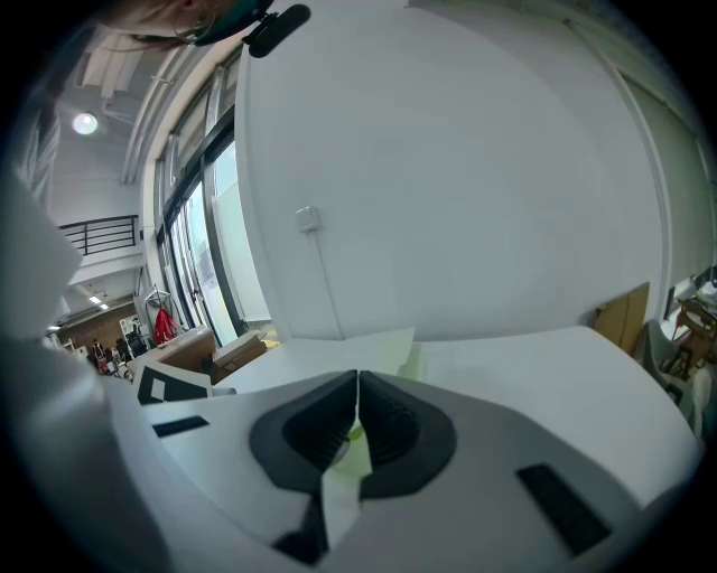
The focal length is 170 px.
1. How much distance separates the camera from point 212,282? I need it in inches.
About 59.0 in.
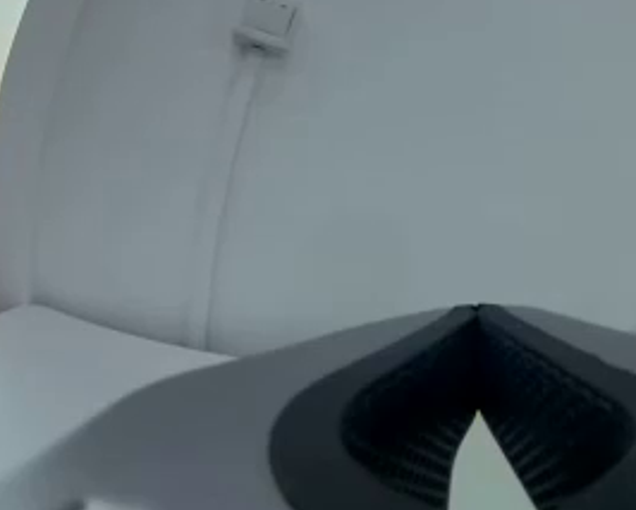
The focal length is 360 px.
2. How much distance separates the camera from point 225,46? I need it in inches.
About 20.2 in.
